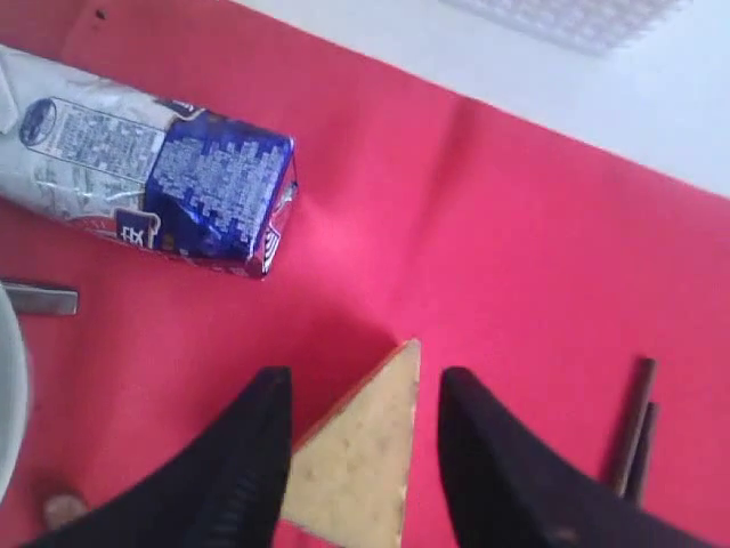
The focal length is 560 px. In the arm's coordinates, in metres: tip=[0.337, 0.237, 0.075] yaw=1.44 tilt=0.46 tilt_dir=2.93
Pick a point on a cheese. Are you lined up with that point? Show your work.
Cheese: pixel (353, 468)
Where the gripper would land: (352, 365)
Offset right in the image: about -0.001 m
Offset up in the image: about -0.028 m
Image right, in the arm's axes = (cos(yaw), sin(yaw)) = (cos(1.44), sin(1.44)) = (0.130, 0.991)
Image up, in the arm's axes = (-sin(yaw), cos(yaw)) = (-0.991, 0.130)
Move = offset right * image right + offset up * image up = -0.001 * (0.130, 0.991) + (-0.028) * (-0.991, 0.130) = (0.028, -0.005) m
Target = tip + move = (0.337, 0.237) + (0.028, -0.005) = (0.365, 0.232) m
Length of the move = sqrt(0.028^2 + (-0.005)^2) = 0.028 m
Lined up (within 0.02 m)? 0.028 >= 0.02, so no
